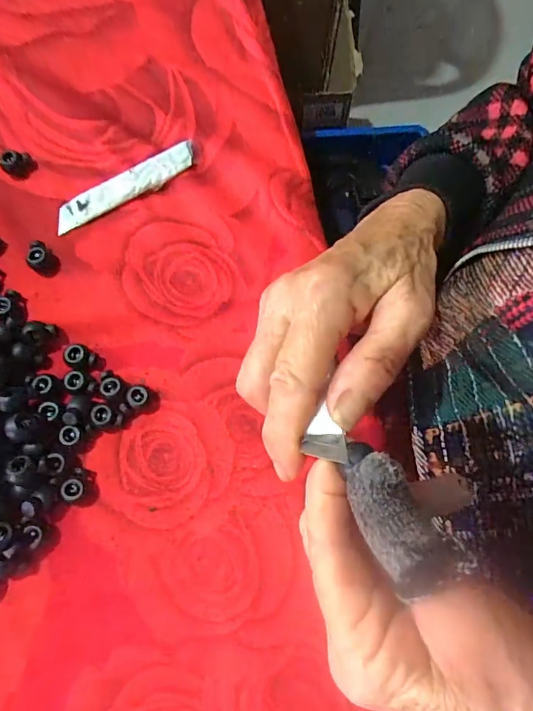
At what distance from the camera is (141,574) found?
23.3 cm

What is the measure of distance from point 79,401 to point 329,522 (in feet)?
0.56

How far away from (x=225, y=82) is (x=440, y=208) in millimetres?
197

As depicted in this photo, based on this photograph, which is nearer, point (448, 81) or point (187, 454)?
point (187, 454)

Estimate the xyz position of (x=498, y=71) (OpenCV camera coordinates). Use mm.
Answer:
(600, -734, 1090)

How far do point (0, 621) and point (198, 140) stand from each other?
0.32 metres

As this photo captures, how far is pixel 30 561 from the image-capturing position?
0.23 metres

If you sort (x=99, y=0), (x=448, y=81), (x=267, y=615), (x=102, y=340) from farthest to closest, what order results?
(x=448, y=81) → (x=99, y=0) → (x=102, y=340) → (x=267, y=615)

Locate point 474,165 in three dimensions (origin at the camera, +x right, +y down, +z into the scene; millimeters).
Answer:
(113, -103, 229)

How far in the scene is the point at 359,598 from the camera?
0.15 m

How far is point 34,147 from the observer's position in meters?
0.29

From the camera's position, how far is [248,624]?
22.5 cm

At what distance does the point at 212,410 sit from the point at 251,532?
73 mm

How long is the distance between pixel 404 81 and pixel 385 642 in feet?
3.94

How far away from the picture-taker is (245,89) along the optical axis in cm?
30.9

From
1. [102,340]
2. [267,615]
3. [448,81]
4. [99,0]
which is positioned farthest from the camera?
[448,81]

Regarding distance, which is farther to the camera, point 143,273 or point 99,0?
point 99,0

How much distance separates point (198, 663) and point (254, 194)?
0.28 m

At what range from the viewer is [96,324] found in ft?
0.87

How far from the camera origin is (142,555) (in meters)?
0.24

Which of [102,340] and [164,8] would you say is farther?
[164,8]

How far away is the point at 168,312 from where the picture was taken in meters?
0.27

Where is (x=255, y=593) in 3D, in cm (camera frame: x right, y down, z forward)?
(-0.6, 12.9, 22.9)
